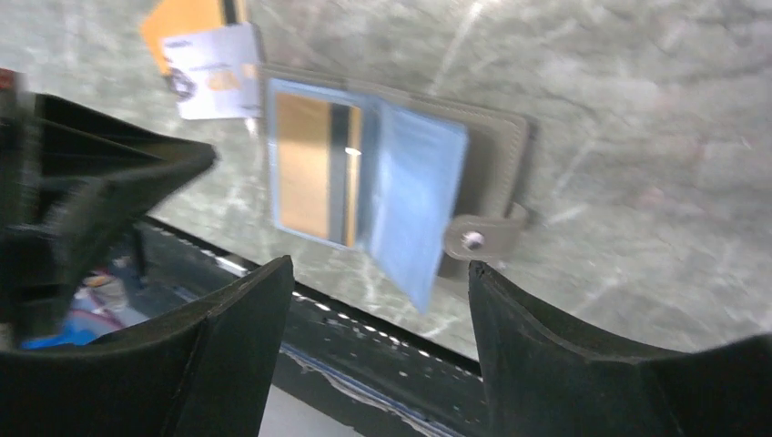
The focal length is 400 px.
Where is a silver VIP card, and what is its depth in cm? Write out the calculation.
Location: (213, 56)
Edge pixels: (208, 31), (223, 118)
Span in the image = √((223 − 208)² + (118 − 31)²) = 88 px
True span ≈ 5.4 cm
Distance = focal length × true span ÷ span in the image = 400 × 5.4 ÷ 88 = 24.5 cm
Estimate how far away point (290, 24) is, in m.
0.219
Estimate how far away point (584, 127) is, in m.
0.173
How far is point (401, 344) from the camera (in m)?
0.273
